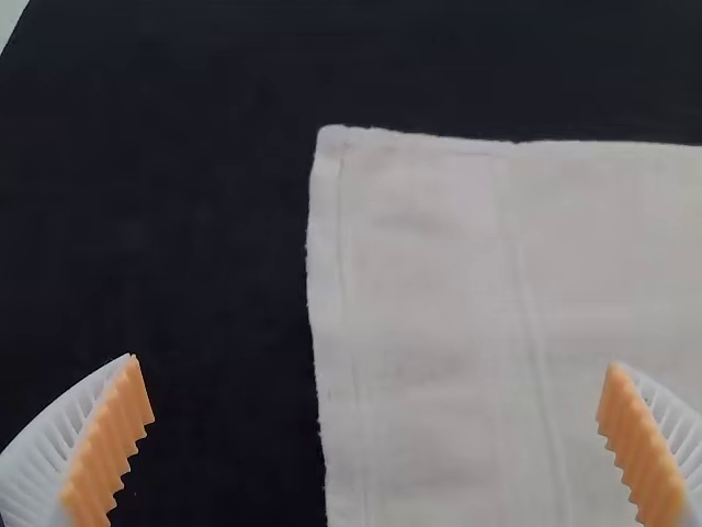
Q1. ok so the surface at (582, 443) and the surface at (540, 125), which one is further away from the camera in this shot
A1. It would be the surface at (540, 125).

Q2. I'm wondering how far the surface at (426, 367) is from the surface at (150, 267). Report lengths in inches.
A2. Straight line: 4.6 inches.

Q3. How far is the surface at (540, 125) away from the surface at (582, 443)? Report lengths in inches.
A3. About 6.4 inches.

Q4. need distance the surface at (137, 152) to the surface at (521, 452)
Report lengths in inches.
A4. About 8.4 inches.

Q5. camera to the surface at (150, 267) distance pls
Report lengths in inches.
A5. Its depth is about 9.1 inches.

